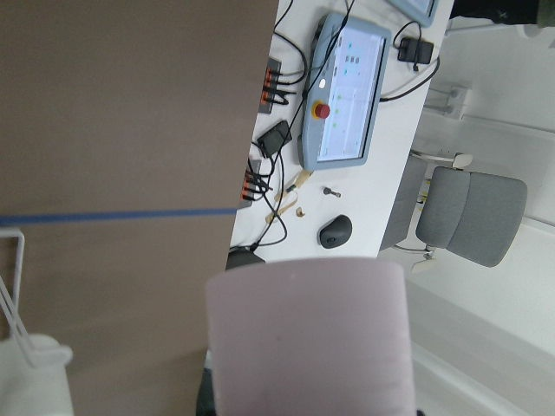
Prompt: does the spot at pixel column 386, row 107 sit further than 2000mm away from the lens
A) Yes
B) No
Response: B) No

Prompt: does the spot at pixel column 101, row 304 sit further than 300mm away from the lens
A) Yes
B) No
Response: A) Yes

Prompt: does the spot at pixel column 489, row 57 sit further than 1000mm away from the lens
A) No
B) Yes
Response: B) Yes

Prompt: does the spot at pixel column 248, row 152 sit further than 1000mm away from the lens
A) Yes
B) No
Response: B) No

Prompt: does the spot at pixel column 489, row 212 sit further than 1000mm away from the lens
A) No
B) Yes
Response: B) Yes

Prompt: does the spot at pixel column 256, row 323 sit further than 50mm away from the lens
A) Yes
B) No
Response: A) Yes

